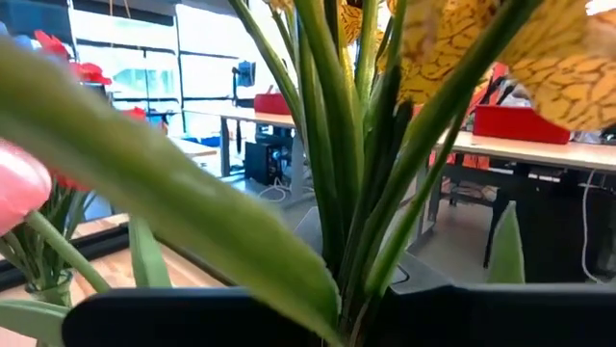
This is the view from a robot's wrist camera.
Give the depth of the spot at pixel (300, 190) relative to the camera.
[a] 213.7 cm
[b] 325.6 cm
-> [b] 325.6 cm
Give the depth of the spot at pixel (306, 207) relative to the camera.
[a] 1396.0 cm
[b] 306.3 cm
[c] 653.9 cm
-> [b] 306.3 cm
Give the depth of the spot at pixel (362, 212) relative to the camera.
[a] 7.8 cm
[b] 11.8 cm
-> [a] 7.8 cm
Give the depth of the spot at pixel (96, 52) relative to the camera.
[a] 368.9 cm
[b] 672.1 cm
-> [a] 368.9 cm
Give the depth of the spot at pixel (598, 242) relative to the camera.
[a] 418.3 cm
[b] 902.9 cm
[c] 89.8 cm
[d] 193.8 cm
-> [d] 193.8 cm
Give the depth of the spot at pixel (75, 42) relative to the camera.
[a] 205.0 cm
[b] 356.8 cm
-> [b] 356.8 cm
